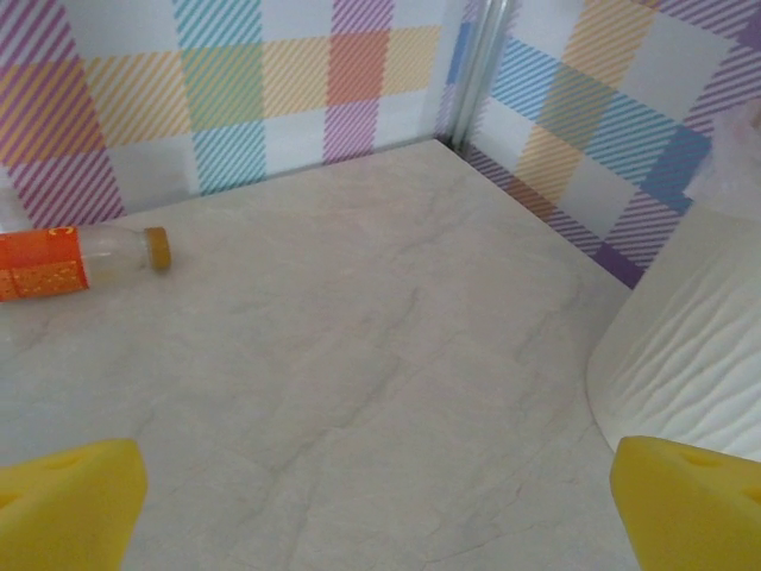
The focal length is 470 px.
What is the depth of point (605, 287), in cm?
55.6
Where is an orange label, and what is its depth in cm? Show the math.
Position in the image: (41, 261)
Endpoints: (36, 230), (44, 295)
Size in the image = sqrt((44 - 36)^2 + (295 - 230)^2) = 65 px
True size: about 5.6 cm
Distance = focal length * true size / size in the image = 470 * 5.6 / 65 = 40.5 cm
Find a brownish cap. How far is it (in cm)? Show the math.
Position in the image: (159, 250)
Endpoints: (155, 227), (162, 270)
Size in the image = sqrt((162 - 155)^2 + (270 - 227)^2) = 44 px
True size: about 4.1 cm
Distance = focal length * true size / size in the image = 470 * 4.1 / 44 = 43.8 cm
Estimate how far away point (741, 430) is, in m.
0.30
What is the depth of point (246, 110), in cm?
53.5
